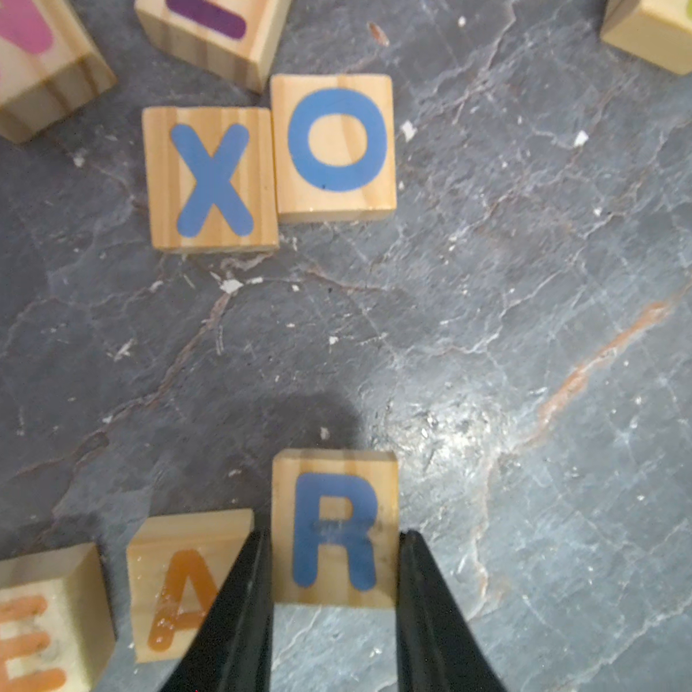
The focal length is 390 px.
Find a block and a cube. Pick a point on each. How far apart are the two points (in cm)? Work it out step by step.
Block: at (336, 491), depth ~ 9.0 cm
Cube: at (209, 147), depth ~ 9.0 cm
Difference across the image ~ 8.0 cm
Depth difference = 9.0 - 9.0 = 0.0 cm
Straight-line distance = sqrt(difference across the image**2 + depth difference**2) = sqrt(8.0**2 + 0.0**2) = 8.0 cm
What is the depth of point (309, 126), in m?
0.092
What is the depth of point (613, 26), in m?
0.108
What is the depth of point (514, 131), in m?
0.113
